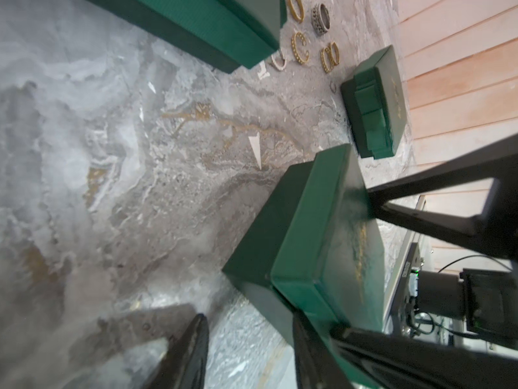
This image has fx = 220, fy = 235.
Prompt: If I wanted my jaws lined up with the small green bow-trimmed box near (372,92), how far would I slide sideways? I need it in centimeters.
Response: 11.0 centimeters to the right.

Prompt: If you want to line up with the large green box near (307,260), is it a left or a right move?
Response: Right.

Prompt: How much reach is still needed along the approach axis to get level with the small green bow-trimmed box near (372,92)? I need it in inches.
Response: 5.9 inches.

